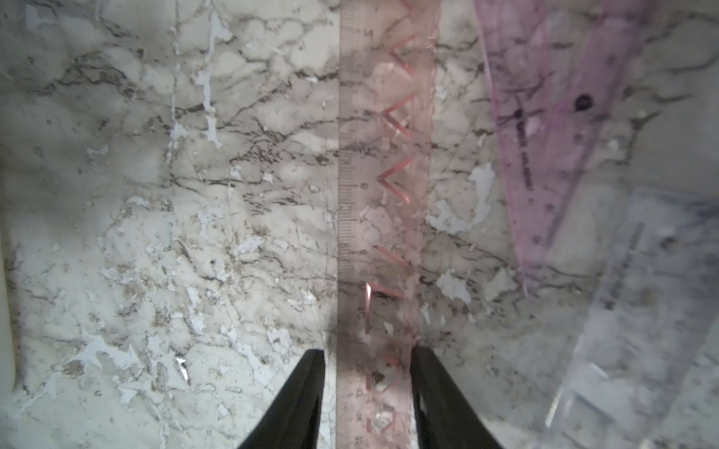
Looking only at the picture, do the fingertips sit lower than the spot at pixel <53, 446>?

No

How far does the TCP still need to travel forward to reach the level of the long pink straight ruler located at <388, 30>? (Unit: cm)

About 3.5 centimeters

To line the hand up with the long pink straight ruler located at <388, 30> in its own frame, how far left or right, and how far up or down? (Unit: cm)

0.8 centimeters right; 10.3 centimeters up

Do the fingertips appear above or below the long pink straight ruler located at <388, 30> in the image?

Below

